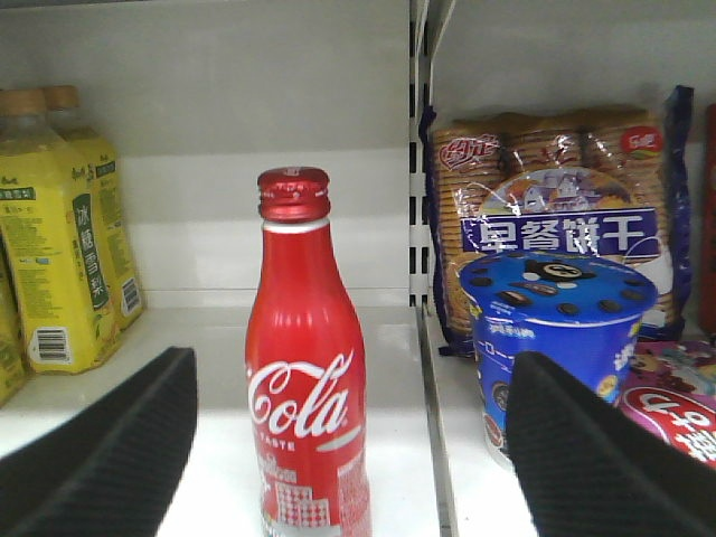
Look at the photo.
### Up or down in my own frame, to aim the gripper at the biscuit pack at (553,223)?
down

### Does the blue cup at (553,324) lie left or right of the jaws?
right

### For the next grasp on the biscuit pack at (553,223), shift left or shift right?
right

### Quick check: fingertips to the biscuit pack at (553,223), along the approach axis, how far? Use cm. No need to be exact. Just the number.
28

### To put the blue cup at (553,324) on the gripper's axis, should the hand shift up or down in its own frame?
down

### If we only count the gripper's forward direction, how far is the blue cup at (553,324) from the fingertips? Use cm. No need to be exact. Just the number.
13

